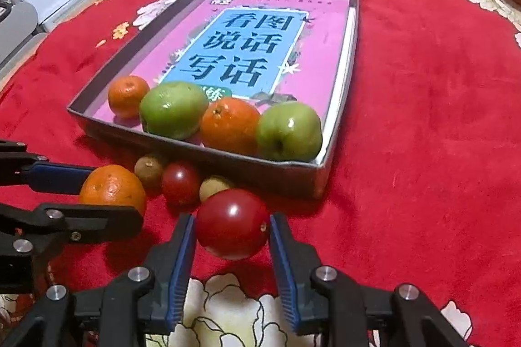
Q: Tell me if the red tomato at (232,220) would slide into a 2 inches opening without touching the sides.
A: yes
